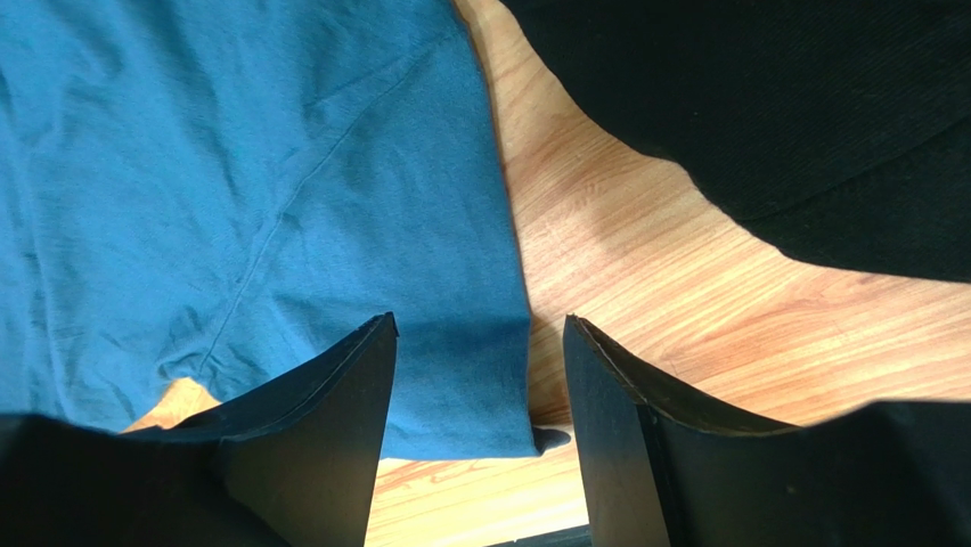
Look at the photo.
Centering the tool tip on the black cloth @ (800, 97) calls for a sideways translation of 6.3 centimetres to the right.
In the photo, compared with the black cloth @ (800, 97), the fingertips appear lower.
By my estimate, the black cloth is 9.4 centimetres from the camera.
